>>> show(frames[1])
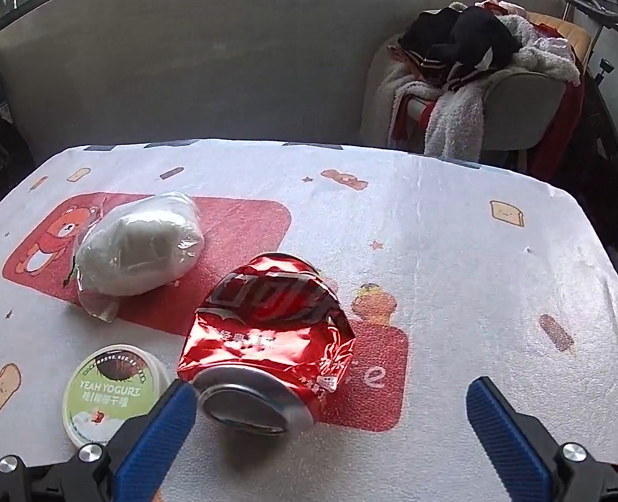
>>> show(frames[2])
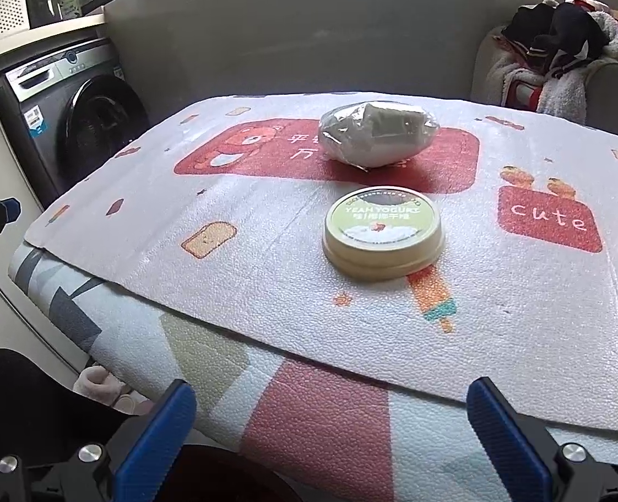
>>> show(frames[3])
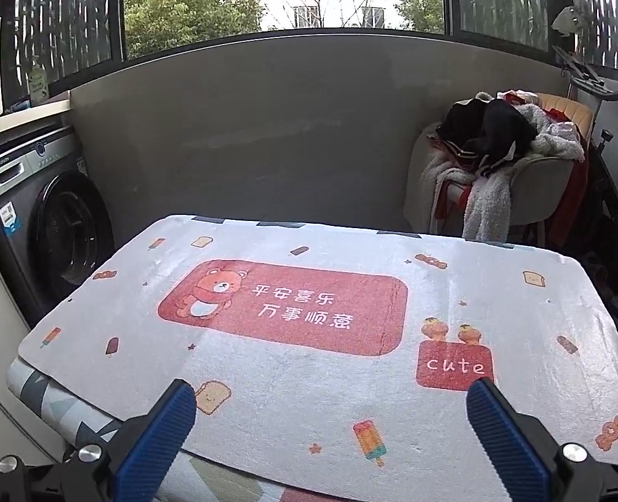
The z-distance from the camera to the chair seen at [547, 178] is 87 cm.
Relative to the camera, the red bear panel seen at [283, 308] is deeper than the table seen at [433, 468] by 24 cm.
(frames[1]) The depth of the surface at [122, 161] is 50 cm.
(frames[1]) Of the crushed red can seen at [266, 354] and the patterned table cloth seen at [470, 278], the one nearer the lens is the crushed red can.
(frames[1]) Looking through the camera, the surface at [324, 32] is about 99 cm away.
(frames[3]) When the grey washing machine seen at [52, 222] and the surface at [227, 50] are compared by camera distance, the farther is the surface at [227, 50].
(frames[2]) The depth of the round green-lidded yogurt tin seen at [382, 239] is 21 cm.
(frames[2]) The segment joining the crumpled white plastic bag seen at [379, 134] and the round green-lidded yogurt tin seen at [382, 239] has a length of 12 cm.
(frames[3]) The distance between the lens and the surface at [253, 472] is 26 cm.
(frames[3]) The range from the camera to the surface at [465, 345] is 38 cm.
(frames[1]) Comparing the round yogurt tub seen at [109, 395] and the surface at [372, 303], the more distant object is the surface at [372, 303].
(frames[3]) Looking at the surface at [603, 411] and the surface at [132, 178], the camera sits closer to the surface at [603, 411].
